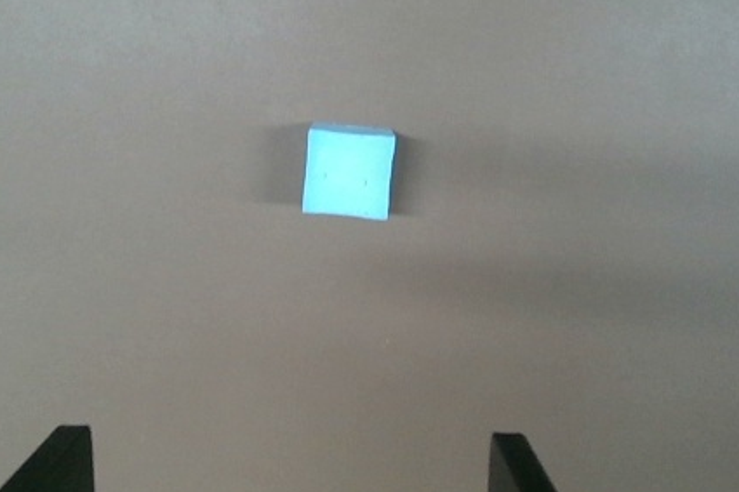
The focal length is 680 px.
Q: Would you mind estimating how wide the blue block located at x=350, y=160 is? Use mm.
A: About 59 millimeters
